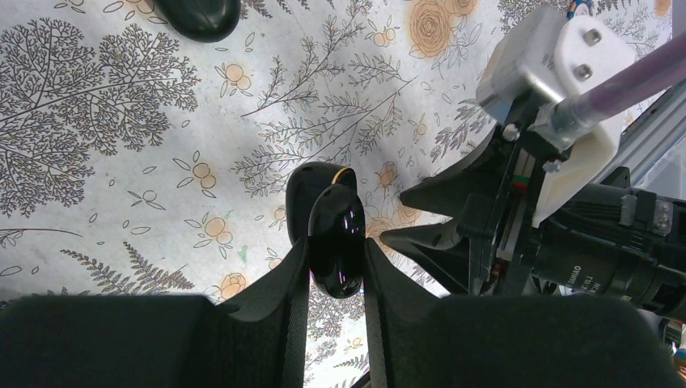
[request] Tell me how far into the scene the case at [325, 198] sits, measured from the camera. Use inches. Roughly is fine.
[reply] About 5 inches
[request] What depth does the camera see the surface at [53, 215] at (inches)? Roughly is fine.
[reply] About 7 inches
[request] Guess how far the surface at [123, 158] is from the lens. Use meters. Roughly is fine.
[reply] About 0.19 meters
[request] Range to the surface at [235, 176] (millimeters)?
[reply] About 218 millimeters
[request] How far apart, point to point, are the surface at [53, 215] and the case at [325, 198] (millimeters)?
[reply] About 150 millimeters
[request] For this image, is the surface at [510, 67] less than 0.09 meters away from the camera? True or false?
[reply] False
